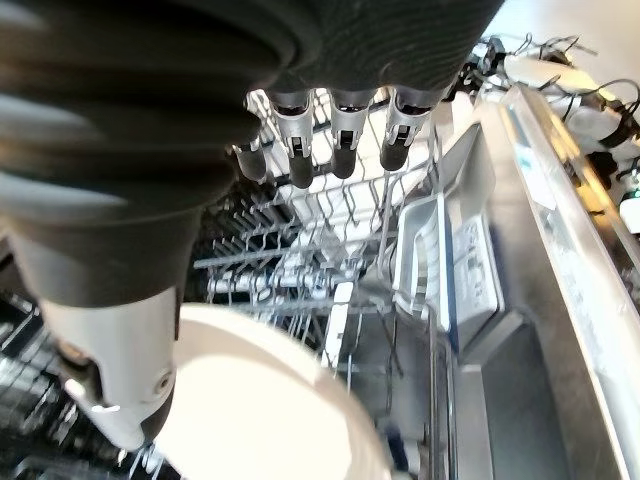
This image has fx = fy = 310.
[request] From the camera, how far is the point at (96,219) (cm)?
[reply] about 5.6 centimeters
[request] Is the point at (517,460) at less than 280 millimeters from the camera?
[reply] yes
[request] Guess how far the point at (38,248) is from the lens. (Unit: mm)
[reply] about 67 millimeters
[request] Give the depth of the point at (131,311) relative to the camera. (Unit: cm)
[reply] about 7.8 centimeters
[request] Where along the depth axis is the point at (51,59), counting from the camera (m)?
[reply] about 0.043 meters
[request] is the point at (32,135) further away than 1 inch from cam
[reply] yes
